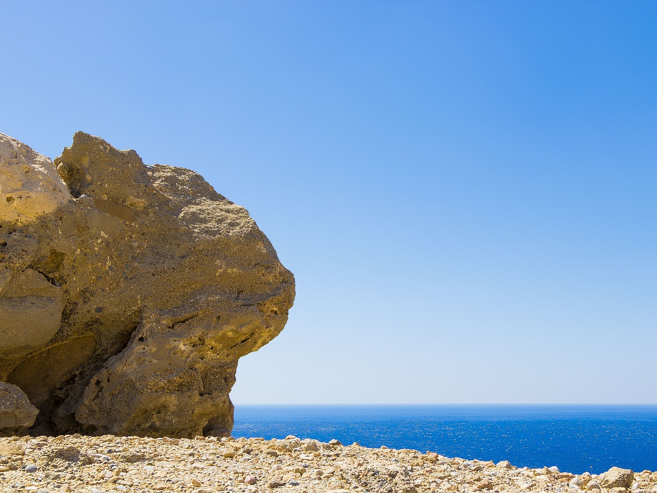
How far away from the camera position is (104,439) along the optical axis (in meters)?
7.31

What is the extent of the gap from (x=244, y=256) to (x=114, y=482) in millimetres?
6413

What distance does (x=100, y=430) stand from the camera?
32.3 feet

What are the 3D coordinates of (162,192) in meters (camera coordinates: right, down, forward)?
(-3.34, -1.08, 11.48)

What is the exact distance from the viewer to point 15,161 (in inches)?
373

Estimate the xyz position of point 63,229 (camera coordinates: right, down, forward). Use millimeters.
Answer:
(-4640, -303, 10014)

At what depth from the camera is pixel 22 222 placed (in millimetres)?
9518

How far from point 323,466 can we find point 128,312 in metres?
5.81

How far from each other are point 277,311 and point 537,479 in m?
6.11

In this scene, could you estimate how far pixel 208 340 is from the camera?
10.5 meters

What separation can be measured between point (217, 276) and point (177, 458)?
5.04 meters

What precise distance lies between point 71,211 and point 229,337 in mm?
3611

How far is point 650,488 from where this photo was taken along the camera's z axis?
20.6 feet

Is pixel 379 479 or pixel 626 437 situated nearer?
pixel 379 479

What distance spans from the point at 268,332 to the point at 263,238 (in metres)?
1.90

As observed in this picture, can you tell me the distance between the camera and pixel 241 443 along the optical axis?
750cm

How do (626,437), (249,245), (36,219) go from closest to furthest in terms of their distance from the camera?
(36,219), (249,245), (626,437)

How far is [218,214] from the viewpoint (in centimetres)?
1175

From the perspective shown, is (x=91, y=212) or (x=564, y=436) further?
(x=564, y=436)

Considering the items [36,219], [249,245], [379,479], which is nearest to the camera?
[379,479]

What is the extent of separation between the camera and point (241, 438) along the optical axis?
795 cm

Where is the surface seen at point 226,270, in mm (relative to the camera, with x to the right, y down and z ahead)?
(-1989, 461, 11074)
